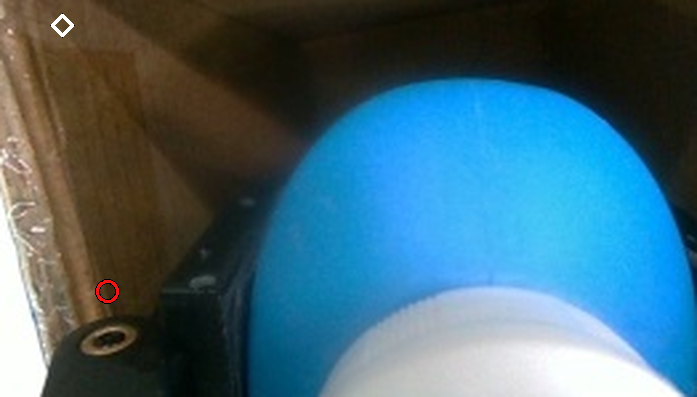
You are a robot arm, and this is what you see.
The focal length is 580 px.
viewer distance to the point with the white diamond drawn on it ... 7.5 centimeters
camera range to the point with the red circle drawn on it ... 7.0 centimeters
